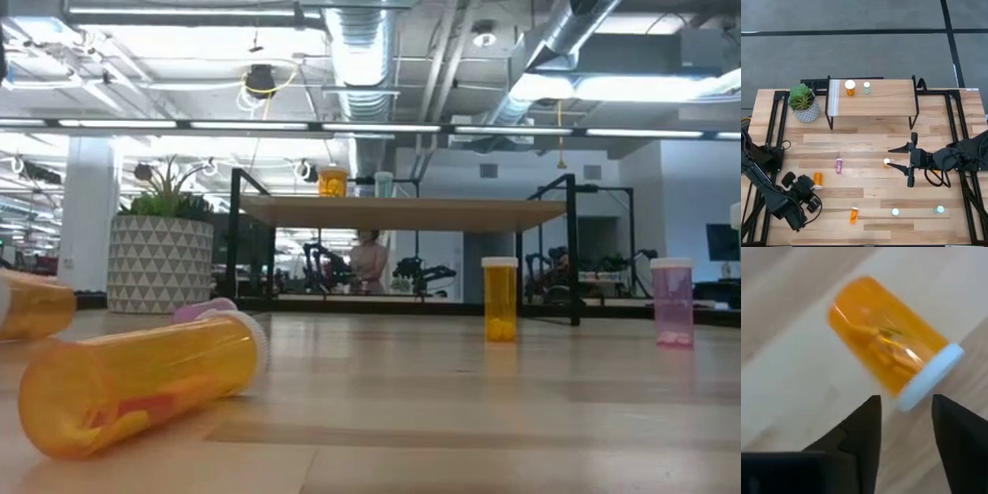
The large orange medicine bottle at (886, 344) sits 0.030 meters from the gripper's fingertips.
